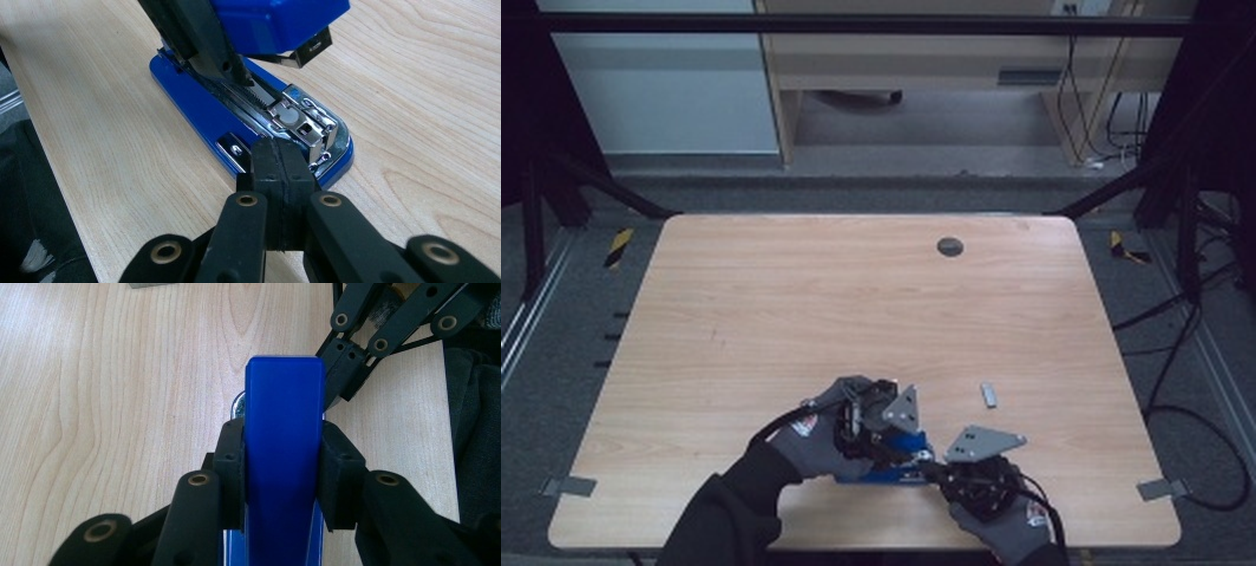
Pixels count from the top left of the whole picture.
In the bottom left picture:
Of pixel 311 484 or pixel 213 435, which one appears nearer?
pixel 311 484

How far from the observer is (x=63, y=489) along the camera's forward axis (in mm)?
164

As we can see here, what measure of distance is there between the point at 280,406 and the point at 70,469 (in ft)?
0.53

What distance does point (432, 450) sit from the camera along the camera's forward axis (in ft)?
0.50

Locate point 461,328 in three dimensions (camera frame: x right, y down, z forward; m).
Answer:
(0.074, -0.034, 0.090)

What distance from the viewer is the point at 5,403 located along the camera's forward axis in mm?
181

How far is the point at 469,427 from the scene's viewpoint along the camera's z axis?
0.717 feet

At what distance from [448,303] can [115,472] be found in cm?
18.9

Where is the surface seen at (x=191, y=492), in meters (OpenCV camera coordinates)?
(-0.014, 0.016, 0.060)

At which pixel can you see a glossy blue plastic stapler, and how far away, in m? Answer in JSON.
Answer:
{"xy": [283, 460], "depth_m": 0.071}

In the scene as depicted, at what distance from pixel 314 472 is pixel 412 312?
76mm

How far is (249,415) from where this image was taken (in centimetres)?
7.2

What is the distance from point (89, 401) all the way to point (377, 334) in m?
0.18

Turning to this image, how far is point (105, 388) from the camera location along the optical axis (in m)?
0.18

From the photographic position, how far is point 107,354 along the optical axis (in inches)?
7.23

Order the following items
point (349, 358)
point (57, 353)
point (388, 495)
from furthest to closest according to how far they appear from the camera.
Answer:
1. point (57, 353)
2. point (349, 358)
3. point (388, 495)

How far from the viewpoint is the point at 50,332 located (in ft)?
0.63

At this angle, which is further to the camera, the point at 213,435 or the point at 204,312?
the point at 204,312
